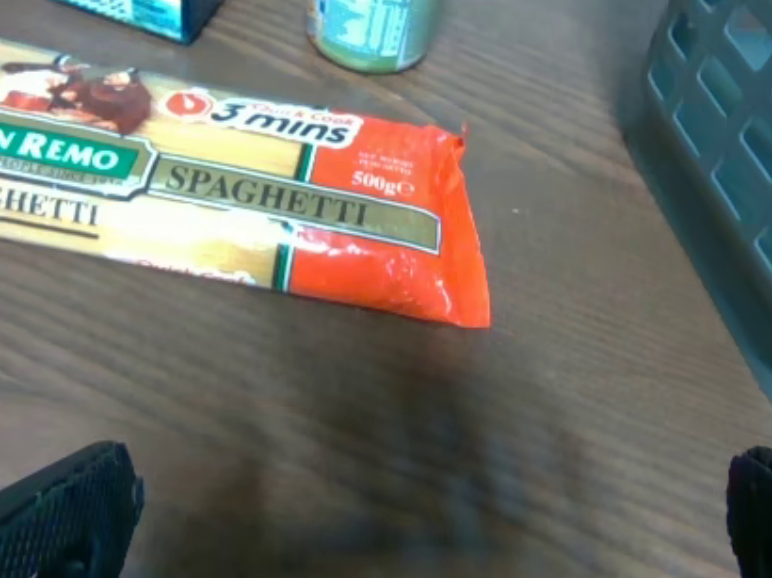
If the San Remo spaghetti pack were pushed a little toward the right edge of the frame, would it get farther from the centre?
=> No.
Which direction, left or right, would a camera pan that heads toward the San Remo spaghetti pack?
=> Left.
